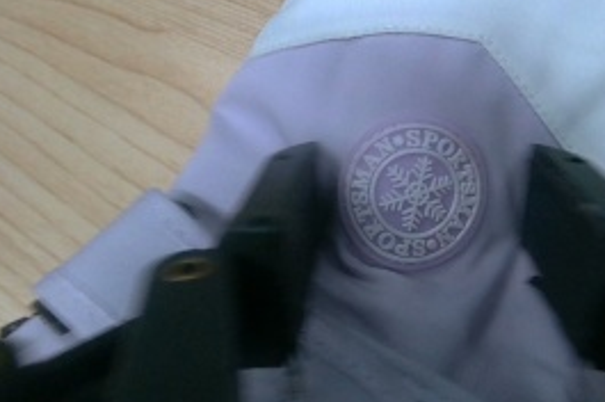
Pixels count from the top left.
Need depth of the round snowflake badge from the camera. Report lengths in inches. 3.6 in.
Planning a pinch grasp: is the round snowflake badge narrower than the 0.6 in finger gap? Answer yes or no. No.
